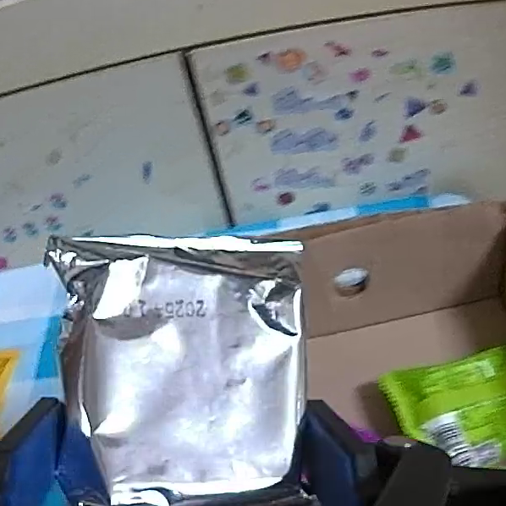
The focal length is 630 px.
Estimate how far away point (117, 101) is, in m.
0.385
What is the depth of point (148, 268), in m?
0.139
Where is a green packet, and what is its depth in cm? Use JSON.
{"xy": [481, 406], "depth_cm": 27.8}
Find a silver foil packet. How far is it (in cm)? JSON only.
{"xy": [180, 338], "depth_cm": 13.2}
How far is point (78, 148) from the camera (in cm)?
40.9
